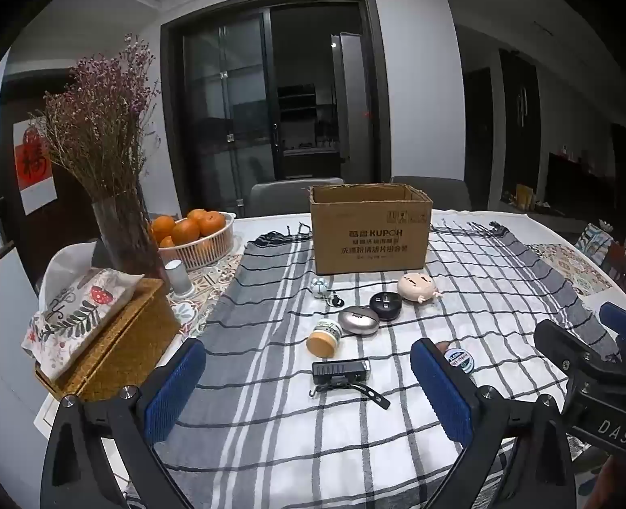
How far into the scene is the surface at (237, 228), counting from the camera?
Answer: 80.1cm
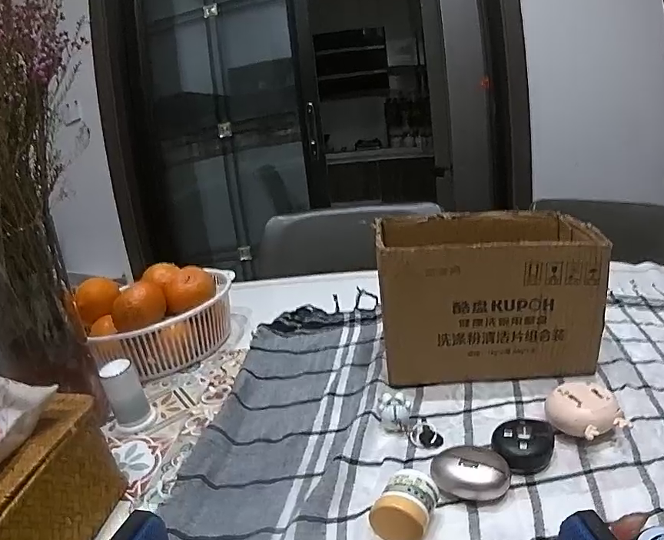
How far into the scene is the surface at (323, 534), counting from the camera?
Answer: 29.9cm
